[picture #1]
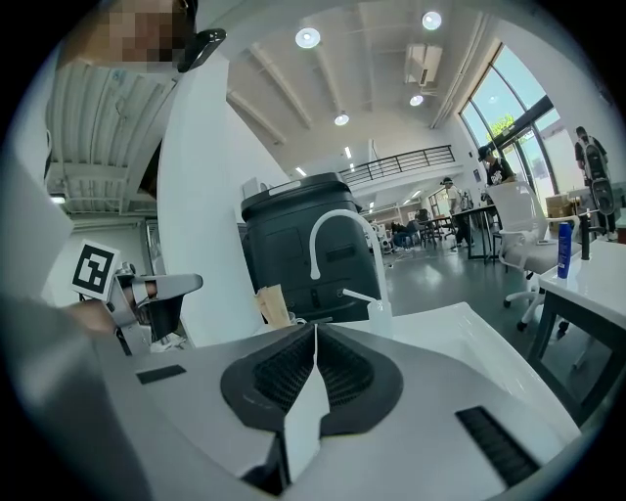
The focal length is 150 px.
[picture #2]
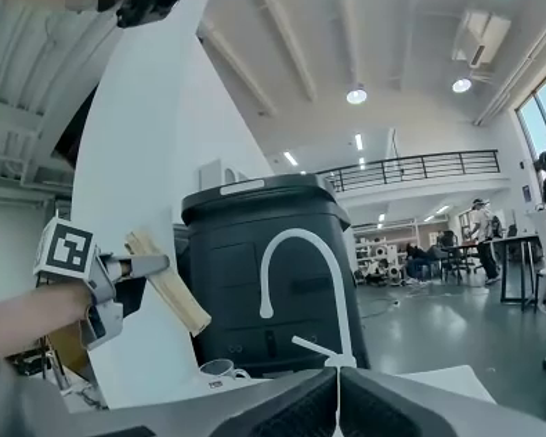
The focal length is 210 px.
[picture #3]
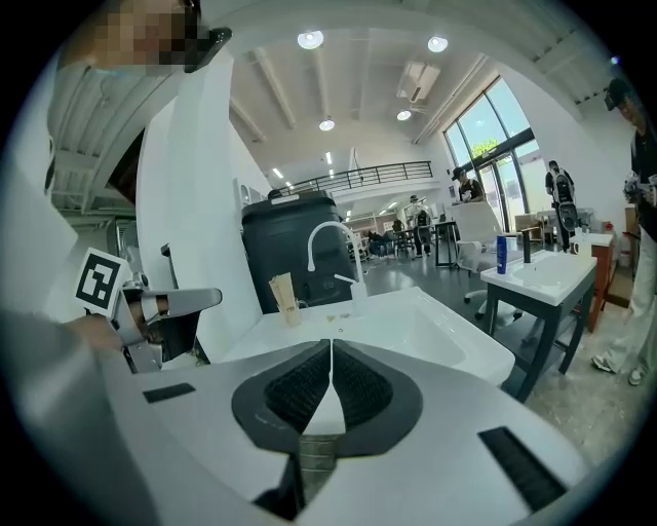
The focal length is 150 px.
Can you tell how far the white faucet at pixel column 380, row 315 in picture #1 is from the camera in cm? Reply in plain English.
The z-distance from the camera to the white faucet at pixel column 380, row 315 in picture #1 is 31 cm.
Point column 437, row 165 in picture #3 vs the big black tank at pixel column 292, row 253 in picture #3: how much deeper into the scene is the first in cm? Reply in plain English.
The range offset of point column 437, row 165 in picture #3 beyond the big black tank at pixel column 292, row 253 in picture #3 is 398 cm.
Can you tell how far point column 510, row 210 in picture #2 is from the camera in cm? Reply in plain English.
The depth of point column 510, row 210 in picture #2 is 325 cm.
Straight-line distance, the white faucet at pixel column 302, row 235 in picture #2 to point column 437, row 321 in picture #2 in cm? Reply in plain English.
Between the white faucet at pixel column 302, row 235 in picture #2 and point column 437, row 321 in picture #2, the distance is 216 cm.
